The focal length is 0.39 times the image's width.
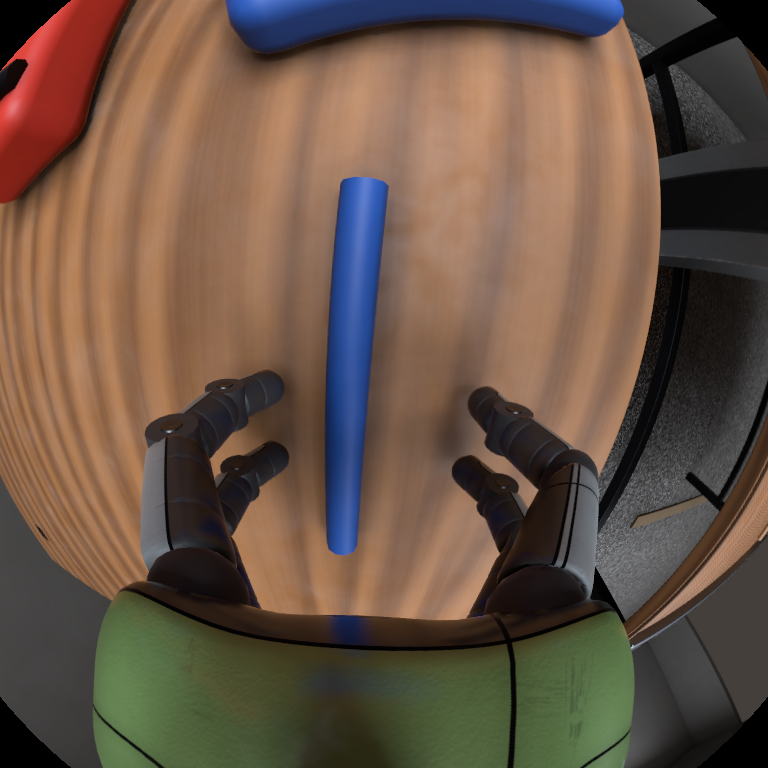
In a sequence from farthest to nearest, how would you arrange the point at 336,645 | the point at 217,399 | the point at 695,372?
the point at 695,372 → the point at 217,399 → the point at 336,645

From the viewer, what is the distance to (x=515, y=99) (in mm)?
92

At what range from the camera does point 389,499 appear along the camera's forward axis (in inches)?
6.79

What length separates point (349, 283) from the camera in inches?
4.33

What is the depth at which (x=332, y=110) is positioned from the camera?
0.097m

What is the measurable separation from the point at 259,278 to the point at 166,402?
99 millimetres

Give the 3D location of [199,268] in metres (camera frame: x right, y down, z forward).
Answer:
(-0.093, -0.058, 0.123)

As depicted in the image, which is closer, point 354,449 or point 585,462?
point 585,462

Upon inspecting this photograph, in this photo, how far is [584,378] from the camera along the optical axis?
14.6 centimetres

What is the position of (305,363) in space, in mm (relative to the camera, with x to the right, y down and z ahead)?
(-38, -10, 142)

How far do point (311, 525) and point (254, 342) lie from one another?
12.5 cm

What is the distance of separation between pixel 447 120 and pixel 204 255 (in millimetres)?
135

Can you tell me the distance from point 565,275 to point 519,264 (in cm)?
2.8

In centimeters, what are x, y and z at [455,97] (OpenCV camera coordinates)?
(3.4, -13.8, 9.4)

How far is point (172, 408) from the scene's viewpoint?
5.90 inches

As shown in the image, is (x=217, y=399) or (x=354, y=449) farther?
(x=354, y=449)

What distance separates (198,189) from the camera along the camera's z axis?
10.8 cm

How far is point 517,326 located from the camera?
136 millimetres

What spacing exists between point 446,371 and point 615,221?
0.133 metres

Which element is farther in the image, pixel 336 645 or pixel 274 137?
pixel 274 137

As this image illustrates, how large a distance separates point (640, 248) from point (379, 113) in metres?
0.161

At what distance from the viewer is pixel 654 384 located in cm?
66.6

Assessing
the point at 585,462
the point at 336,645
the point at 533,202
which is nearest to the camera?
the point at 336,645
